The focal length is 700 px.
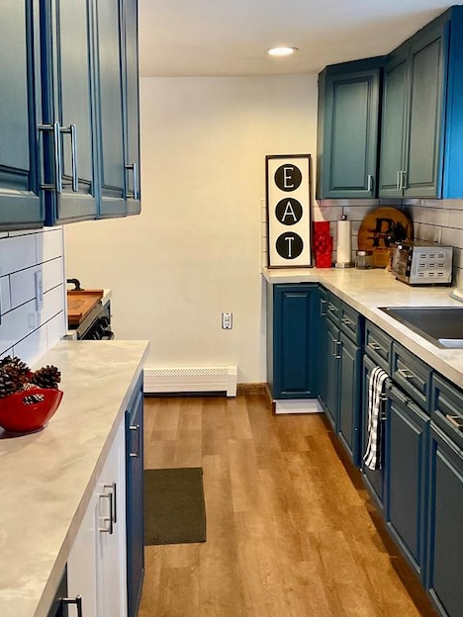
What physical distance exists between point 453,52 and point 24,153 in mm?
2537

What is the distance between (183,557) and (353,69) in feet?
9.92

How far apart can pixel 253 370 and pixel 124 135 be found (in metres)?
2.98

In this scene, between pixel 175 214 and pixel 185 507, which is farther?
pixel 175 214

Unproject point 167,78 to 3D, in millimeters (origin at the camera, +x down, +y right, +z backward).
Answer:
(-1569, -436, -4757)

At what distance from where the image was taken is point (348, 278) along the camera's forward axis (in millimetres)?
4222

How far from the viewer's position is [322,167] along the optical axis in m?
4.64

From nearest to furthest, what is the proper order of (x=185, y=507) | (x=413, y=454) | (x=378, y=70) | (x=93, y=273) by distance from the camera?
(x=413, y=454), (x=185, y=507), (x=378, y=70), (x=93, y=273)

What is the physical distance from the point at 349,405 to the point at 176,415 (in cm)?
145

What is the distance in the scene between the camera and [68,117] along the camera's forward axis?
1431 mm

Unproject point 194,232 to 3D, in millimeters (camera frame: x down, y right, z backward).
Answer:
(-534, -262, -4935)

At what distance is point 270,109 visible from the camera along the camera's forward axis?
4.81 m

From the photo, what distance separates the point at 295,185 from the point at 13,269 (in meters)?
3.15

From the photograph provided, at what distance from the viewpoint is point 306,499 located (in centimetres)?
334

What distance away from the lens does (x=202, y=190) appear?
192 inches

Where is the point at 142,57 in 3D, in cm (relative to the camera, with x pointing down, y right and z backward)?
(-147, -52, -409)

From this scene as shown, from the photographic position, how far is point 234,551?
2.87 m

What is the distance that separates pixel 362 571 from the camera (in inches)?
107

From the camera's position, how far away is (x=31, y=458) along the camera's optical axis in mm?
1341

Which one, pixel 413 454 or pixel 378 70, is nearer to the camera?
pixel 413 454

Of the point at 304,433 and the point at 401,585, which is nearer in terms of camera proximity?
the point at 401,585

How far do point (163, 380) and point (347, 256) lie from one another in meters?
1.55

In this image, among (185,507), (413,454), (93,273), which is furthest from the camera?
(93,273)
